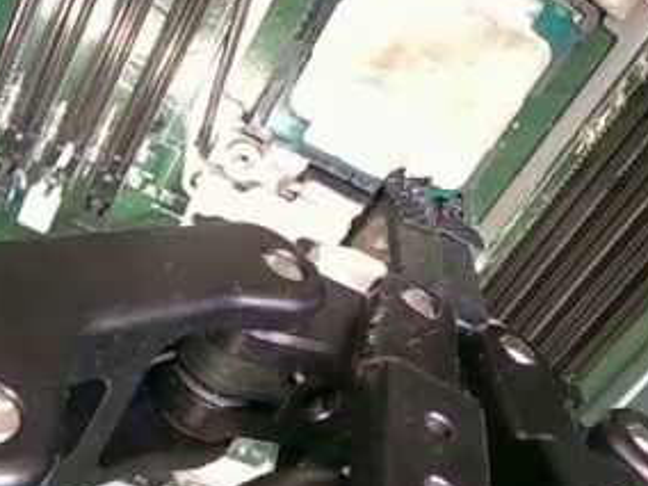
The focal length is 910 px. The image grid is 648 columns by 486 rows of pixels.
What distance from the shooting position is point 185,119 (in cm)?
20.0

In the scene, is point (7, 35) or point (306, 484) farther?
point (7, 35)

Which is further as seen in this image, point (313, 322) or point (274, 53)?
point (274, 53)

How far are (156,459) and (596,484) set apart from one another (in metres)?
0.05

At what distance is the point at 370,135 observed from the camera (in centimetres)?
19.3

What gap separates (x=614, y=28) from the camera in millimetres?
186

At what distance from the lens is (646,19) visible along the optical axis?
184mm

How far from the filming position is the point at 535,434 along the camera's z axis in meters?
0.10

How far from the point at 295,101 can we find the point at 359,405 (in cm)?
10.6

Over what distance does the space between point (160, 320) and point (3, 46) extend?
0.377ft

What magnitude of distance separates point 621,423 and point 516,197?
0.09 m

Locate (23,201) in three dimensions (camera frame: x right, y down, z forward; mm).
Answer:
(-63, -9, 193)

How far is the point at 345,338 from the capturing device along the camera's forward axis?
115 mm

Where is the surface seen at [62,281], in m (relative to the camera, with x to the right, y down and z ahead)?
(-0.026, 0.004, 0.090)

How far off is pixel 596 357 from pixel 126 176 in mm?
124

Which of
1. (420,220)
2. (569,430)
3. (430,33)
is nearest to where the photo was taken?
(569,430)

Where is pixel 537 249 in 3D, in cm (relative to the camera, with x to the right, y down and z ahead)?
(5.0, 0.2, 21.3)

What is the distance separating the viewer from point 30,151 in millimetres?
196

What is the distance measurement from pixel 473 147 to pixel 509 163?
13mm

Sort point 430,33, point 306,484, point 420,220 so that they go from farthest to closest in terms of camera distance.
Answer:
point 430,33
point 420,220
point 306,484

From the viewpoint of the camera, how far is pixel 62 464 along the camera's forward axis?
3.68 inches

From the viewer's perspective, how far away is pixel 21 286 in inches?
3.40

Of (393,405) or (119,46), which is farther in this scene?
(119,46)
